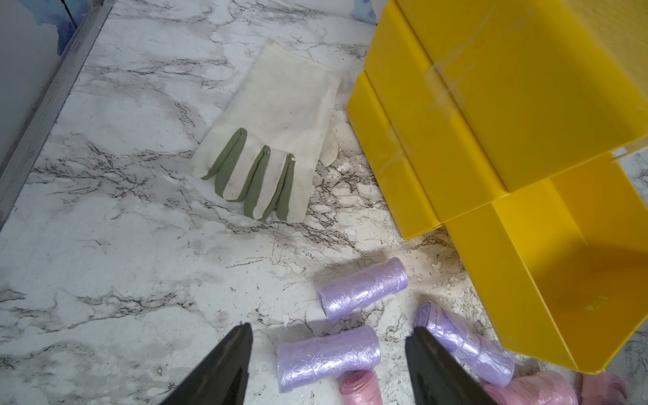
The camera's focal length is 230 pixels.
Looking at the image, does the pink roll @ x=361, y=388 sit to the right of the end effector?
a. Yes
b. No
a

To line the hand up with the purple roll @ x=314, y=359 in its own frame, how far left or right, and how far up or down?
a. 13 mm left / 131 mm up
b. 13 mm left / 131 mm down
b

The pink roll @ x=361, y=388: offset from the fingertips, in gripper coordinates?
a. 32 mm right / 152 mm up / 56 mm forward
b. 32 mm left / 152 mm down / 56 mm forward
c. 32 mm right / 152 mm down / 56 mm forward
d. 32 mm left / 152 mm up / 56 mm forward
c

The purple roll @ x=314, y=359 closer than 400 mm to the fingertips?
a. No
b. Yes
b

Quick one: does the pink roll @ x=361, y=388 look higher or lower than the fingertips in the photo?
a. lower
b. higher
a

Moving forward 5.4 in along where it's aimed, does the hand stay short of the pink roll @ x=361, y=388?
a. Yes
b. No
b

